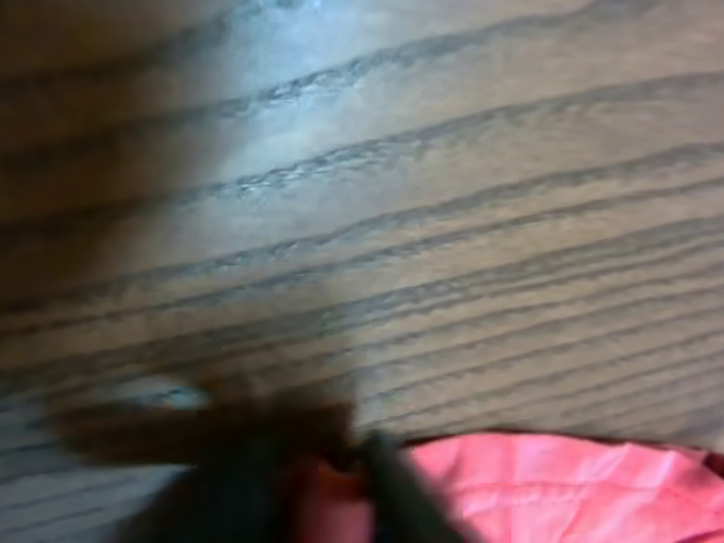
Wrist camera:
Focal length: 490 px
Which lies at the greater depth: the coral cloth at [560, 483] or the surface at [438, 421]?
coral cloth at [560, 483]
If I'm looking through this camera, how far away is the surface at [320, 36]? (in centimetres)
7.5
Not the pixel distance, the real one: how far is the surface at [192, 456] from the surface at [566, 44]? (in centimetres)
10.4
